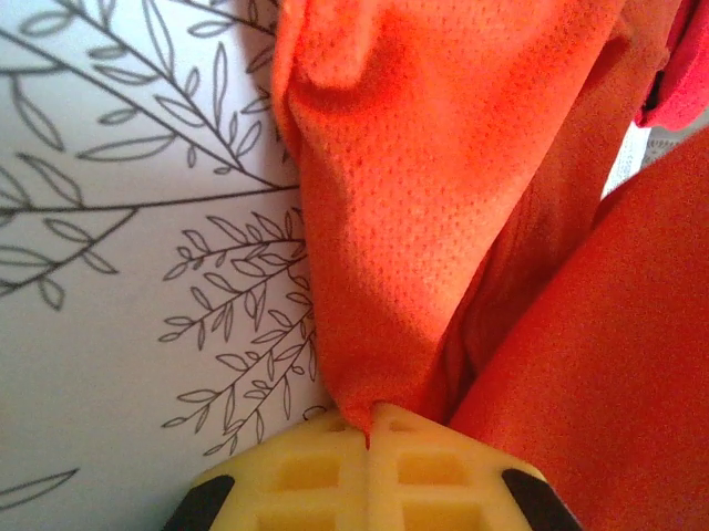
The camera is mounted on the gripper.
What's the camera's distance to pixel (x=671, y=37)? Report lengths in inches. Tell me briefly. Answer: Estimated at 12.5 inches.
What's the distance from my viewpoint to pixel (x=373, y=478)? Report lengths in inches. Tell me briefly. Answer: Its depth is about 2.4 inches.
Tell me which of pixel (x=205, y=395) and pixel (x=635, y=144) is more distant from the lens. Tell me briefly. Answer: Pixel (x=635, y=144) is further.
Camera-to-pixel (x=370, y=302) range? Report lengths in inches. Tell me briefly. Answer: Its depth is about 2.7 inches.
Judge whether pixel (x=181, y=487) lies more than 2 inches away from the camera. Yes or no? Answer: Yes
